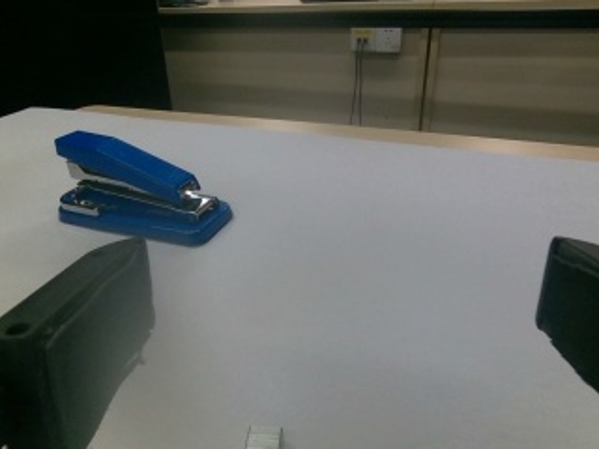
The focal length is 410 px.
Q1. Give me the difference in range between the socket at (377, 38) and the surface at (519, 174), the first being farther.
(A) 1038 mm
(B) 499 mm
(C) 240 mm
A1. (A) 1038 mm

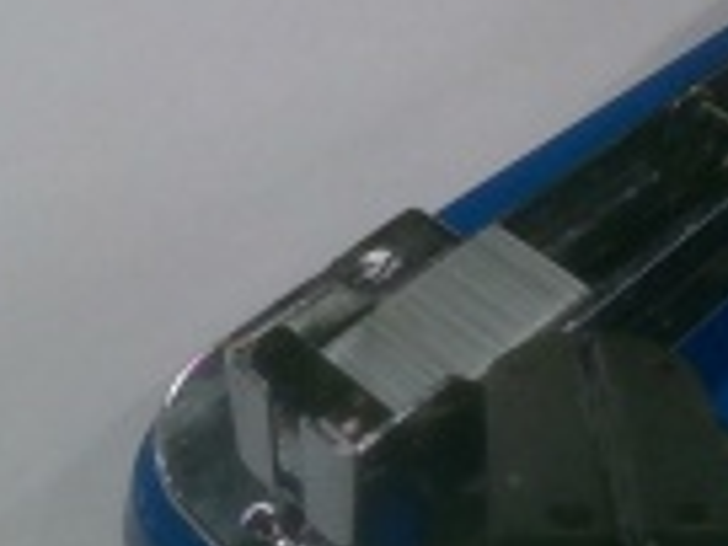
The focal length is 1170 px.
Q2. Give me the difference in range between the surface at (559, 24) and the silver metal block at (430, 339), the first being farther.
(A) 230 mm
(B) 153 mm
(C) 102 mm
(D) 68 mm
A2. (C) 102 mm

